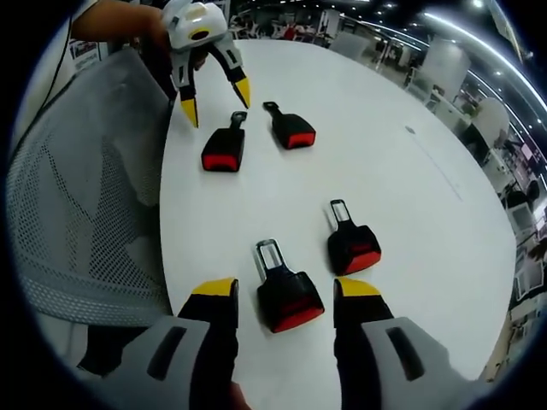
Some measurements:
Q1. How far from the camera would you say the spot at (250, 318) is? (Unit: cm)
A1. That's 15 cm.

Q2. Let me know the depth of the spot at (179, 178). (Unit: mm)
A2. I'd say 225 mm.

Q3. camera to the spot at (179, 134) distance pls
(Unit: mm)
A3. It's about 278 mm away.

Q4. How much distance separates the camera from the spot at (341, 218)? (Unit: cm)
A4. I'd estimate 21 cm.

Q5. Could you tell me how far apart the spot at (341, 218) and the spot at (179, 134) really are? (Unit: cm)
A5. roughly 30 cm

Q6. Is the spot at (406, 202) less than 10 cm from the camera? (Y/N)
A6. N

